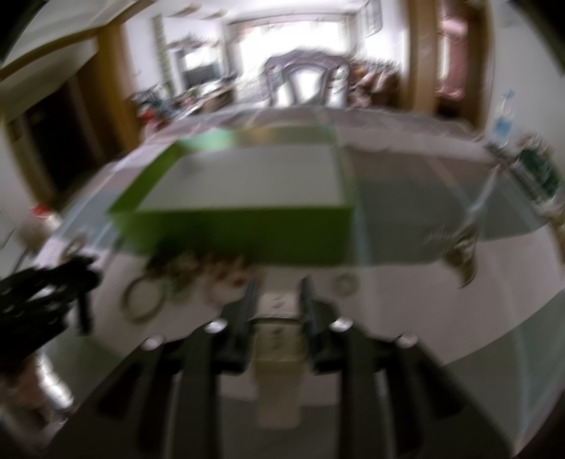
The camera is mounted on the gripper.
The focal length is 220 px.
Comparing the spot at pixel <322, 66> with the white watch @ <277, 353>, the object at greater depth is the spot at pixel <322, 66>.
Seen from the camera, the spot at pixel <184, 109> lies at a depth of two hundred seventy-seven centimetres.
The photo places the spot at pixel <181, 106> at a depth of two hundred seventy-eight centimetres.
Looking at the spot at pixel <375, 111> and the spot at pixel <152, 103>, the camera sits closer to the spot at pixel <375, 111>.
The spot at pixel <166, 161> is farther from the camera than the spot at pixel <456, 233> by ten centimetres.
